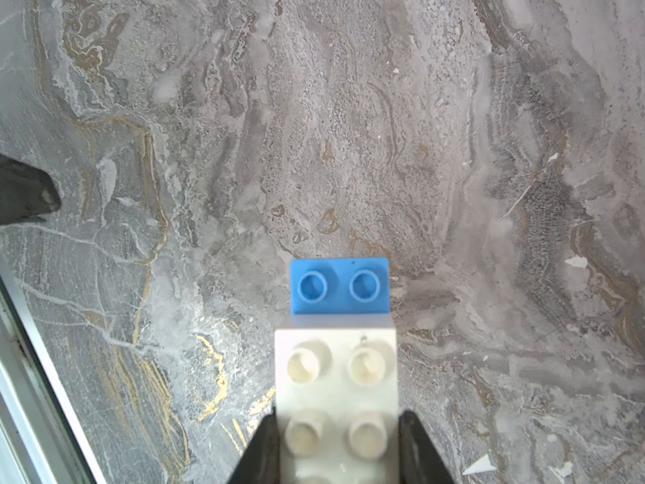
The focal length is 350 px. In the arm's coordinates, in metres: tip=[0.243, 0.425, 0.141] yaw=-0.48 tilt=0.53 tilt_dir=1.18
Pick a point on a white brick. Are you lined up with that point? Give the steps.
White brick: at (336, 360)
Spot straight below the gripper: (343, 435)
Error right in the image ~ -0.002 m
Error up in the image ~ 0.021 m
Image right, in the arm's axes = (cos(yaw), sin(yaw)) = (cos(-0.48), sin(-0.48)) = (0.887, -0.462)
Image up, in the arm's axes = (-sin(yaw), cos(yaw)) = (0.462, 0.887)
Move = error right * image right + error up * image up = -0.002 * (0.887, -0.462) + 0.021 * (0.462, 0.887) = (0.008, 0.020) m
Target = tip + move = (0.243, 0.425) + (0.008, 0.020) = (0.251, 0.445) m
Length of the move = sqrt(0.008**2 + 0.020**2) = 0.022 m
Lined up (within 0.02 m)? 0.022 >= 0.02, so no
